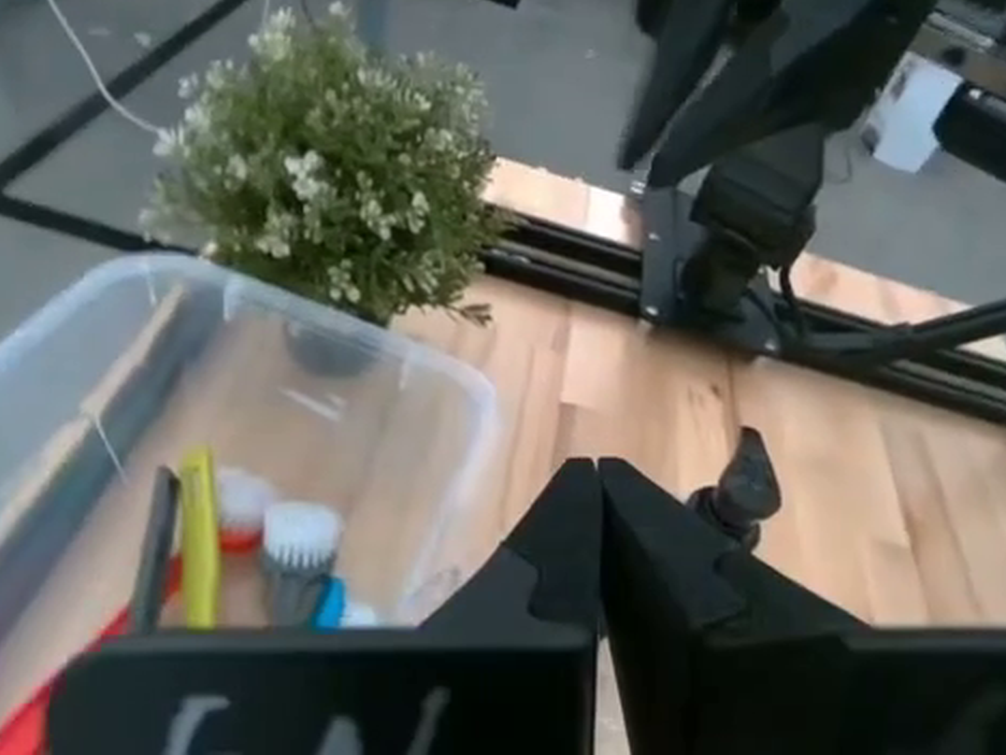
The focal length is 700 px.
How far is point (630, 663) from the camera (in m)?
0.084
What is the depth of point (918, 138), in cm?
313.2
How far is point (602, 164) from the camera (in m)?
2.542
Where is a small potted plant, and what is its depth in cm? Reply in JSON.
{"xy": [327, 164], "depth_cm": 34.5}
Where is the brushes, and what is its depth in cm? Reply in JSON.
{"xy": [299, 540], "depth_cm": 35.6}
